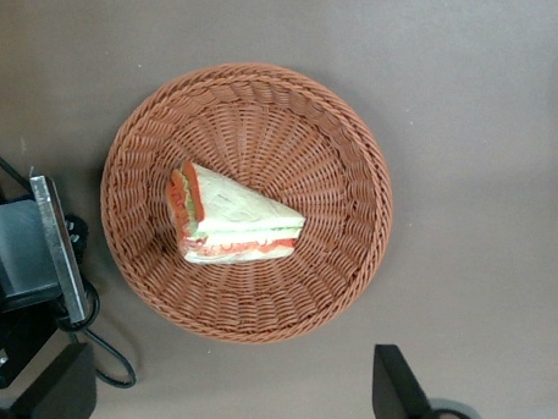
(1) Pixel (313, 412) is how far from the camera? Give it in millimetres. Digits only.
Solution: 614
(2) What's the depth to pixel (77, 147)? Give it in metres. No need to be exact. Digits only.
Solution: 0.51
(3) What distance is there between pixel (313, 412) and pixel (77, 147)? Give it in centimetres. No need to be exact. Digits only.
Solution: 43
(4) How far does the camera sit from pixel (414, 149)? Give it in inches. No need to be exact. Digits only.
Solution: 20
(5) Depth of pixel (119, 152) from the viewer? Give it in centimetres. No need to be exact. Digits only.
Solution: 46
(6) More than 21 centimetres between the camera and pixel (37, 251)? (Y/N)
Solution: Y
